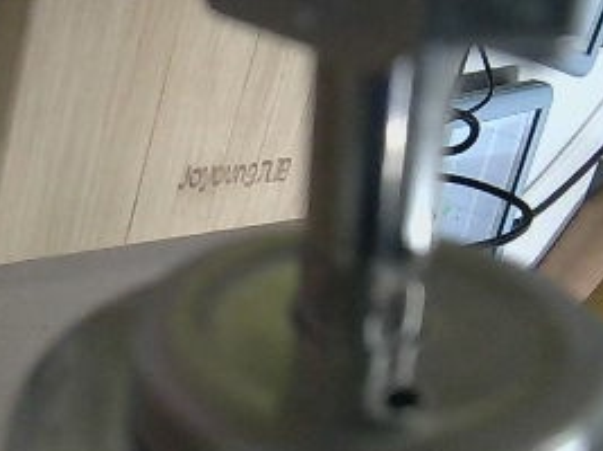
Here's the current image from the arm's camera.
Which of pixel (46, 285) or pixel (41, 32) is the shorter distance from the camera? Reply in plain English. The closer one is pixel (41, 32).
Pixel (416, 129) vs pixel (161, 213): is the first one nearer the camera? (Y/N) Y
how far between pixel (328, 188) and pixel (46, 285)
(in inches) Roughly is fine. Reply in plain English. approx 9 inches
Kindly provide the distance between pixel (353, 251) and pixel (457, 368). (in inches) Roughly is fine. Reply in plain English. ~1 inch
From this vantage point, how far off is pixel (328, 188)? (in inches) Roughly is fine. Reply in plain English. Depth: 6 inches.
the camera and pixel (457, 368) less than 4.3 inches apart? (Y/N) N
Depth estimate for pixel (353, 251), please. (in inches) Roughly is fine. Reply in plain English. It's roughly 6 inches from the lens.
